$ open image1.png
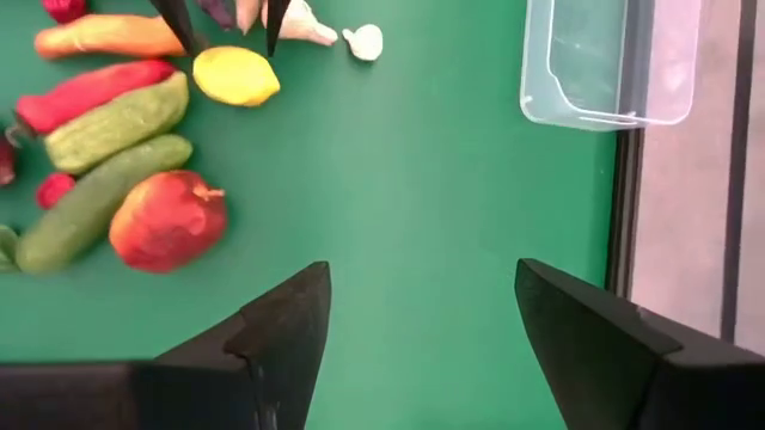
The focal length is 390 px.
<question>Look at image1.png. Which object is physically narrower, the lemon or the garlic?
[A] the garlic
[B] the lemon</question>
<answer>A</answer>
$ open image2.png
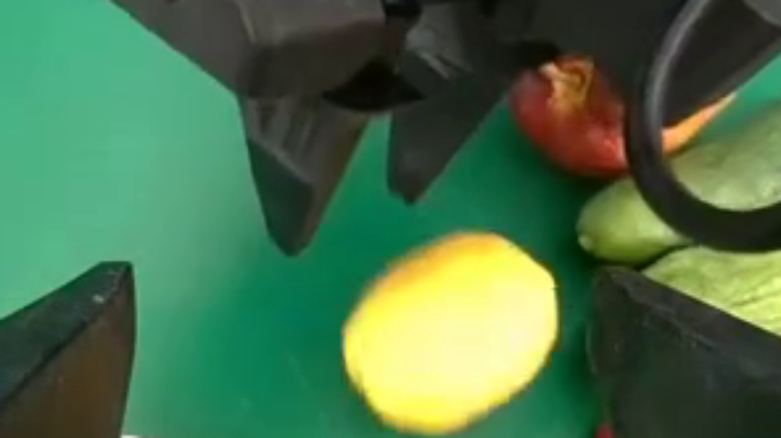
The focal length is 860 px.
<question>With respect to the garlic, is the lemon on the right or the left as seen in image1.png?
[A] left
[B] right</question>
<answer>A</answer>
